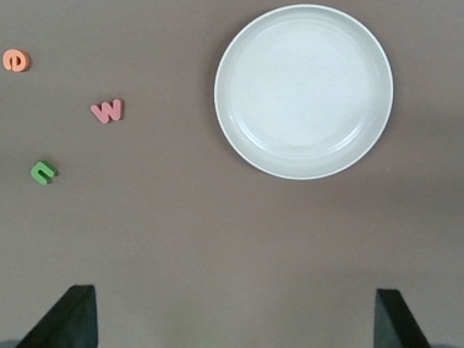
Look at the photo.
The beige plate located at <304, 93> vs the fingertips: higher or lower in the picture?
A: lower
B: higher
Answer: B
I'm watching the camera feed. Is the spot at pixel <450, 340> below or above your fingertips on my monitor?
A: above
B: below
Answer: B
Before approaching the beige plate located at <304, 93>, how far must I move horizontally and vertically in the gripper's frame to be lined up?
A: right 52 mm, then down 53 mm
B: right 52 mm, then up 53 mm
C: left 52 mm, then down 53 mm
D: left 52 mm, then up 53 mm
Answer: B
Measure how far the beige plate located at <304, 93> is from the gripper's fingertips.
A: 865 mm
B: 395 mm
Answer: B
